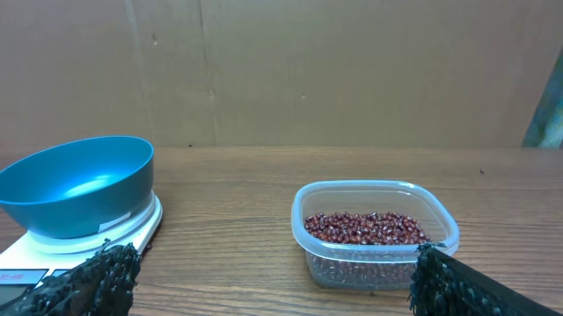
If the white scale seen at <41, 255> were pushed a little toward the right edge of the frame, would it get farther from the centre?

no

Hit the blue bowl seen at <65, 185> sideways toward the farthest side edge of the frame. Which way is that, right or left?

right

